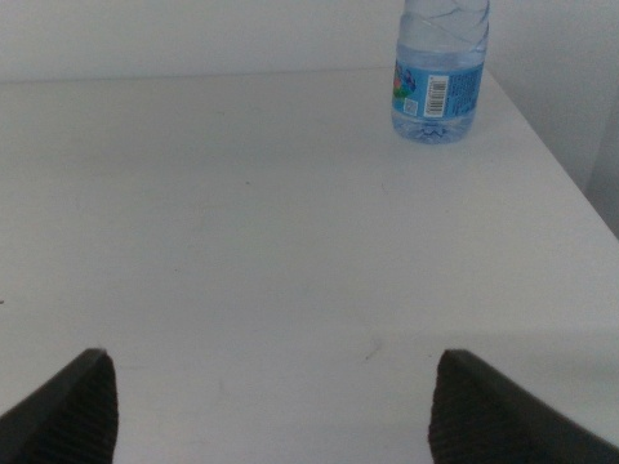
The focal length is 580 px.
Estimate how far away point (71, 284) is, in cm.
35.8
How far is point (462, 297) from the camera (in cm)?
32.9
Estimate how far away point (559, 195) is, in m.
0.405
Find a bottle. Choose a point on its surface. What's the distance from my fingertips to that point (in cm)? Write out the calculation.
Where the fingertips would meet: at (277, 386), depth ≈ 11.9 cm
Bottle: at (444, 25), depth ≈ 42.2 cm
Forward = object depth - fingertip depth = 42.2 - 11.9 = 30.3 cm
Right of the fingertips ≈ 13.7 cm
Down from the fingertips ≈ -18.0 cm
Straight-line distance = √(forward² + right² + down²) = √(30.3² + 13.7² + (-18.0)²) = 37.8 cm
